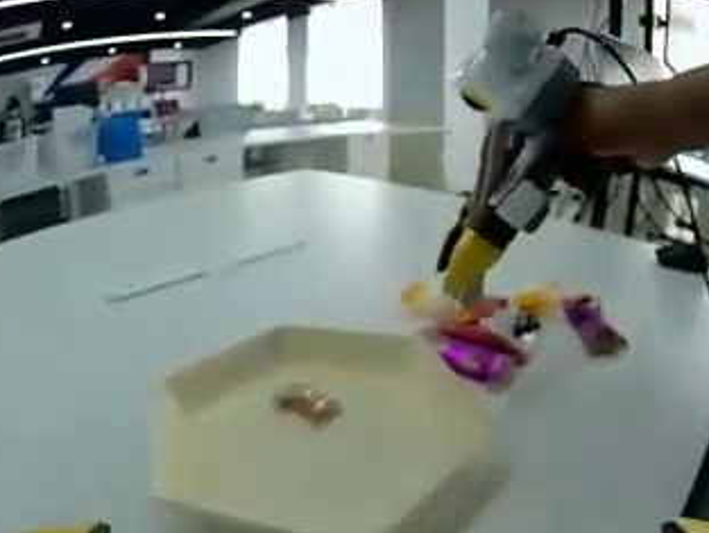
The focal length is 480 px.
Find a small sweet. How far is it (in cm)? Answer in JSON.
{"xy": [297, 398], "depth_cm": 33.2}
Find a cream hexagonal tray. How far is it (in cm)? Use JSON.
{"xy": [343, 481], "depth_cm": 27.0}
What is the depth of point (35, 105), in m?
4.802
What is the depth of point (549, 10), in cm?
406.8
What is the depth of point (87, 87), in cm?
507.4
